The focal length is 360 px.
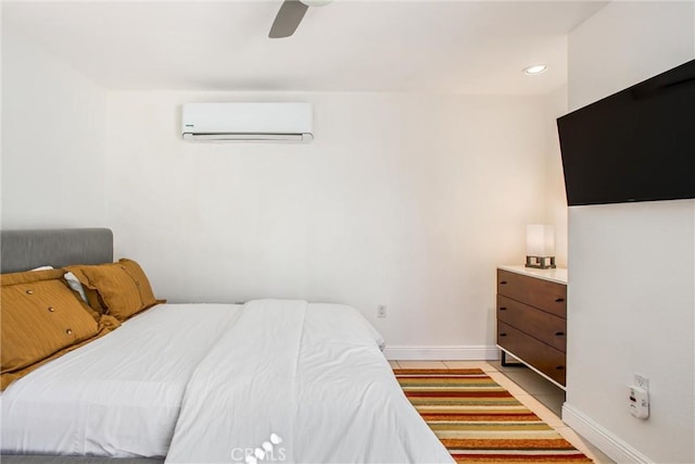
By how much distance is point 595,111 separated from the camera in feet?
6.27

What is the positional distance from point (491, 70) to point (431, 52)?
2.04 ft

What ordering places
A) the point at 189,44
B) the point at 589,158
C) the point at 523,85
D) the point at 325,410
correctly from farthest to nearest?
the point at 523,85
the point at 189,44
the point at 589,158
the point at 325,410

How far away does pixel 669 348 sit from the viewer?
5.31 ft

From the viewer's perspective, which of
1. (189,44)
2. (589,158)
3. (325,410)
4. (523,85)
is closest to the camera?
(325,410)

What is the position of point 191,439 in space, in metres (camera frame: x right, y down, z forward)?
(-0.56, 0.75, 1.31)

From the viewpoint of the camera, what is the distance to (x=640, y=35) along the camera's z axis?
1.78 metres

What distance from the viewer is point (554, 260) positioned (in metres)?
3.10

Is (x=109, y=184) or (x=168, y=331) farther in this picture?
(x=109, y=184)

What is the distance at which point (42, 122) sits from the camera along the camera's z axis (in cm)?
251

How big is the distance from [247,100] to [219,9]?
4.19ft

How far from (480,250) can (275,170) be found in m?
2.03

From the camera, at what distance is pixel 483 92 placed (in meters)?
3.32

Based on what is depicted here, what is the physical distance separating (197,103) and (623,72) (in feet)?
9.95

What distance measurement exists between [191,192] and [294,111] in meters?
1.19

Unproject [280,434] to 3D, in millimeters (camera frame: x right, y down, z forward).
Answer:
(-243, 736, 1321)

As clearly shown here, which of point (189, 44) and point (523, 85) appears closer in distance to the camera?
point (189, 44)

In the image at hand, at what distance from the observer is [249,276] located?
3314mm

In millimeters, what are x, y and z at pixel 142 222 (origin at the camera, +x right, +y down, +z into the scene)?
(-1857, -89, 3291)

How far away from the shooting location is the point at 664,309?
64.7 inches

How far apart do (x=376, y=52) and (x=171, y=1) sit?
1.29 m

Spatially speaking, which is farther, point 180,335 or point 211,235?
point 211,235

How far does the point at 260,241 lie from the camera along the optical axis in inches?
130
